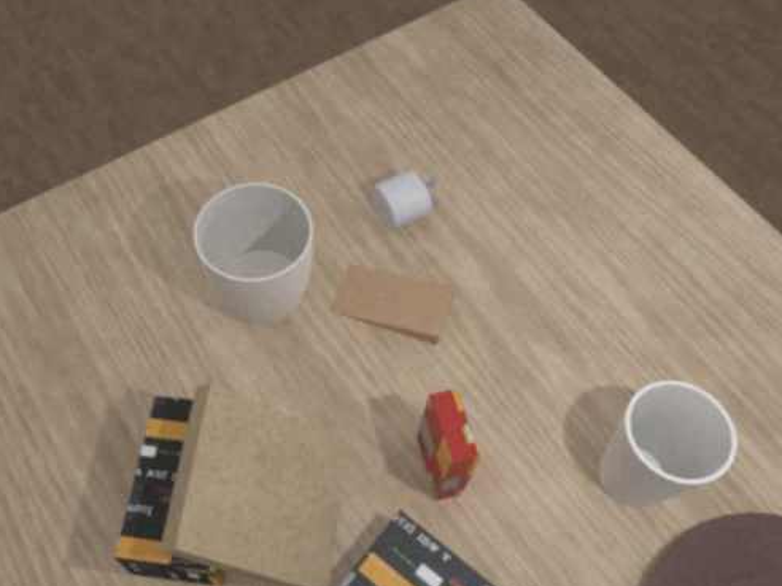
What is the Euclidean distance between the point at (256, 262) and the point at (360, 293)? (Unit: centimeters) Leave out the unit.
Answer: 10.3
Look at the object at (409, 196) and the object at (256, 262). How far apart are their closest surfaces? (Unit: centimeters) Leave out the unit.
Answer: 8.9
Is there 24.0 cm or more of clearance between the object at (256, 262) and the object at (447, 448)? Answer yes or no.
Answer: no
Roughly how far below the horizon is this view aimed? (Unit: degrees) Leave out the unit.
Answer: 60
